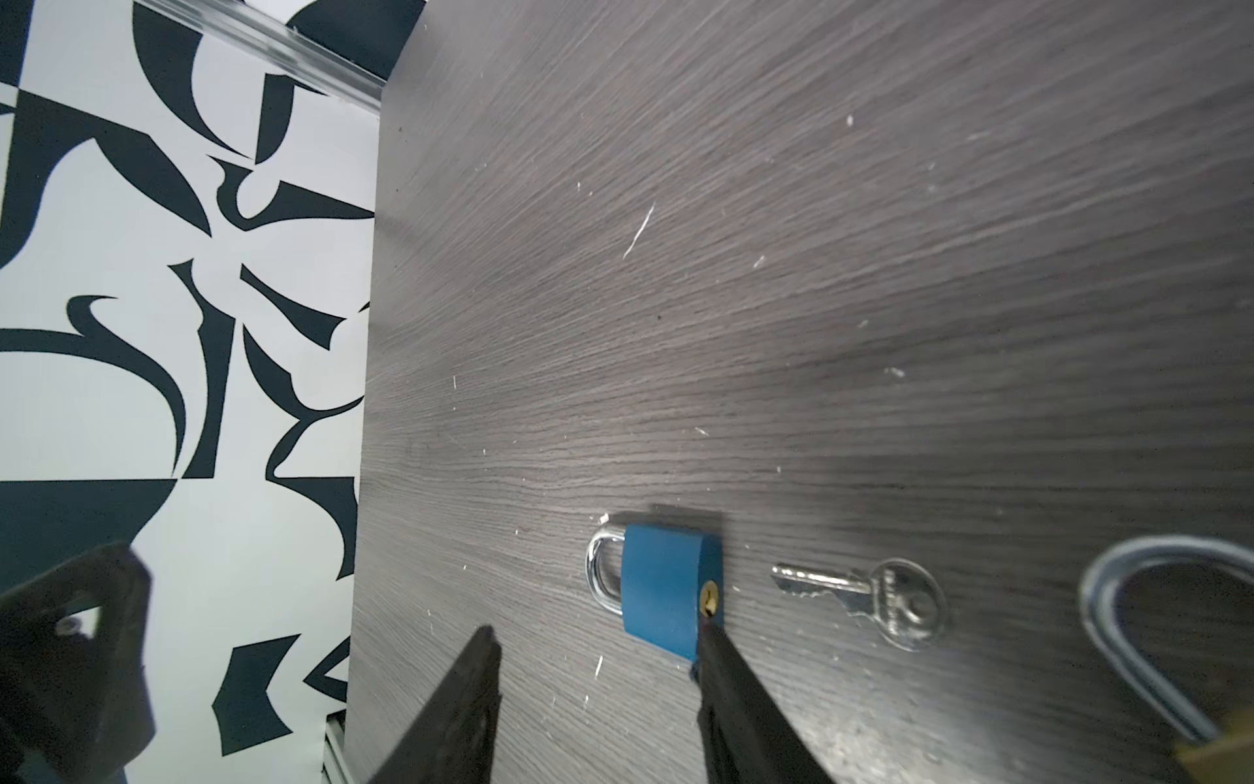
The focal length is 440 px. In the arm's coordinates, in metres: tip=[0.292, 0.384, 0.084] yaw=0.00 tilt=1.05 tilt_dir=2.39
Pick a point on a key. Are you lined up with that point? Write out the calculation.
Key: at (899, 597)
Spot straight below the gripper: (763, 594)
Offset right in the image ≈ 0.036 m
Offset up in the image ≈ 0.005 m
Image right, in the arm's axes = (cos(yaw), sin(yaw)) = (cos(0.00), sin(0.00)) = (1.000, 0.000)
Image up, in the arm's axes = (-sin(yaw), cos(yaw)) = (0.000, 1.000)
Move = offset right × image right + offset up × image up = 0.036 × (1.000, 0.000) + 0.005 × (0.000, 1.000) = (0.036, 0.005) m
New position = tip + move = (0.292, 0.384) + (0.036, 0.005) = (0.328, 0.389) m
Length of the move = √(0.036² + 0.005²) = 0.036 m
Lined up (within 0.02 m)? 0.036 ≥ 0.02, so no
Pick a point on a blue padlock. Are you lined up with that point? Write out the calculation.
Blue padlock: at (673, 559)
Spot straight below the gripper: (763, 594)
Offset right in the image ≈ -0.024 m
Offset up in the image ≈ 0.008 m
Image right, in the arm's axes = (cos(yaw), sin(yaw)) = (cos(0.00), sin(0.00)) = (1.000, 0.000)
Image up, in the arm's axes = (-sin(yaw), cos(yaw)) = (0.000, 1.000)
Move = offset right × image right + offset up × image up = -0.024 × (1.000, 0.000) + 0.008 × (0.000, 1.000) = (-0.024, 0.008) m
New position = tip + move = (0.292, 0.384) + (-0.024, 0.008) = (0.268, 0.392) m
Length of the move = √((-0.024)² + 0.008²) = 0.025 m
Lined up (within 0.02 m)? 0.025 ≥ 0.02, so no
